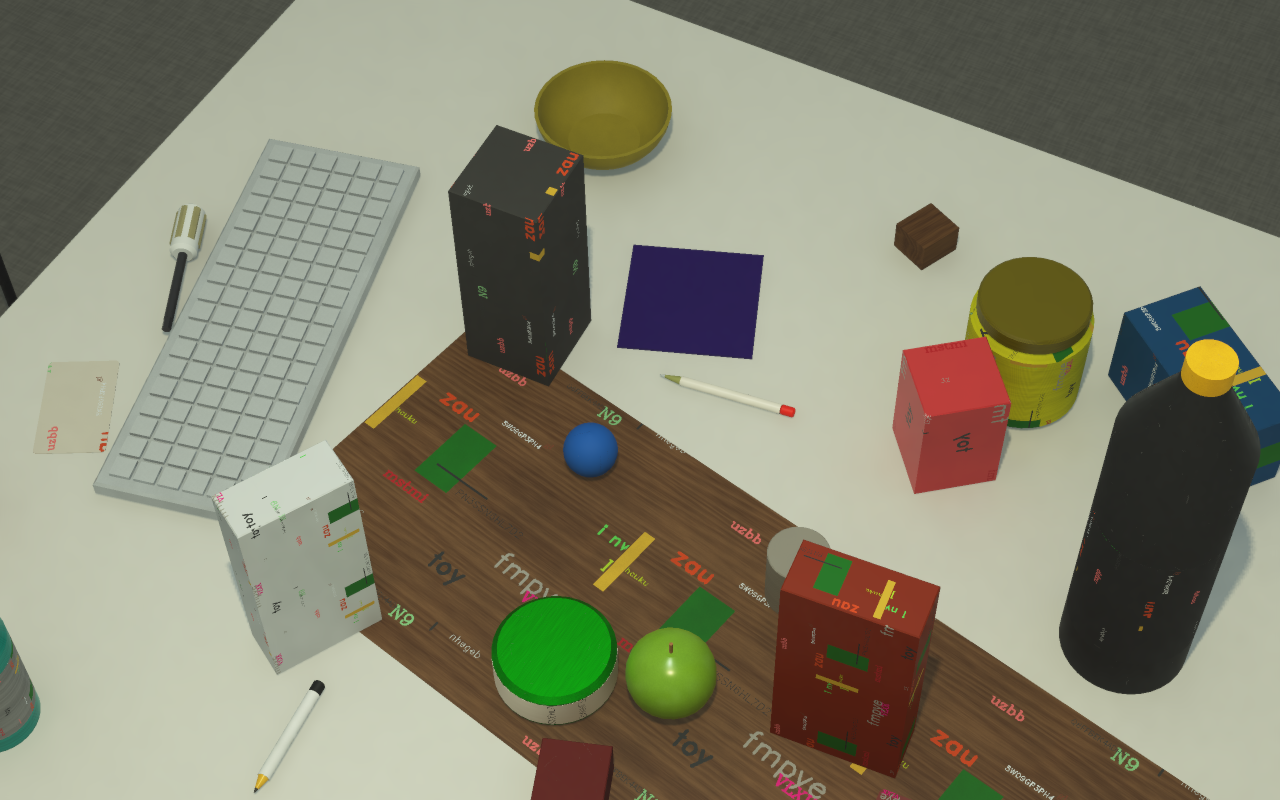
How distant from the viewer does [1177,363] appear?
154.1 cm

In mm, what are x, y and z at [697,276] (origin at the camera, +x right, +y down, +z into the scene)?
(45, -97, 1692)

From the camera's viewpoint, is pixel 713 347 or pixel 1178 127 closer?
pixel 713 347

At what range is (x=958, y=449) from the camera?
60.29 inches

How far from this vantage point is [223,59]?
3050mm

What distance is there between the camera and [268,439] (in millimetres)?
1583

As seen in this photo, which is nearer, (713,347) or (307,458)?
(307,458)

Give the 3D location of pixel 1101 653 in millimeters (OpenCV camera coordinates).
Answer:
(307, 169, 1438)

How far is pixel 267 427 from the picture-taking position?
158.9 centimetres

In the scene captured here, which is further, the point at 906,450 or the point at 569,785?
the point at 906,450

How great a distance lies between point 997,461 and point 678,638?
0.935ft

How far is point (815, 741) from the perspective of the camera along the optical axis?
1.434 metres

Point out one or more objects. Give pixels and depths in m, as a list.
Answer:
- box [522, 253]: 1.517 m
- jar [1035, 335]: 1.524 m

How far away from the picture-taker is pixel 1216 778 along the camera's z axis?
142.6cm

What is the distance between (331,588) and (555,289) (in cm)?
28.0

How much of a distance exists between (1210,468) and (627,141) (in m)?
0.664

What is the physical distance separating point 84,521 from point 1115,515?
73.2 cm

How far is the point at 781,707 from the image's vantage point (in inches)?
55.80
